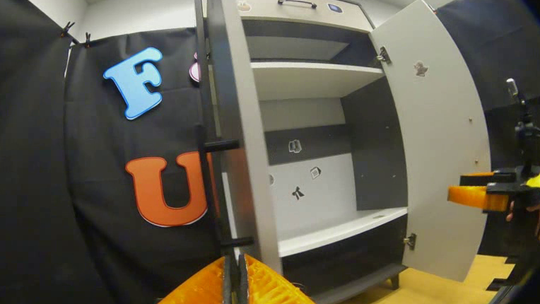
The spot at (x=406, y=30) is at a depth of 16.1 in.
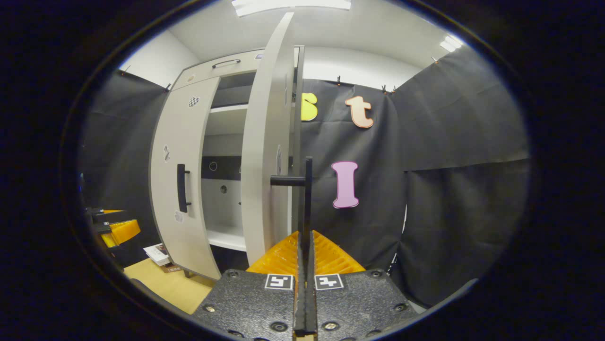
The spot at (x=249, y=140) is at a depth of 3.9 in.
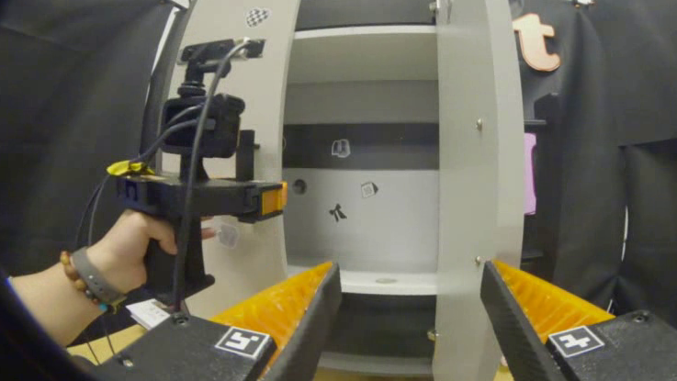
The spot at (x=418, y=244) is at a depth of 11.4 in.
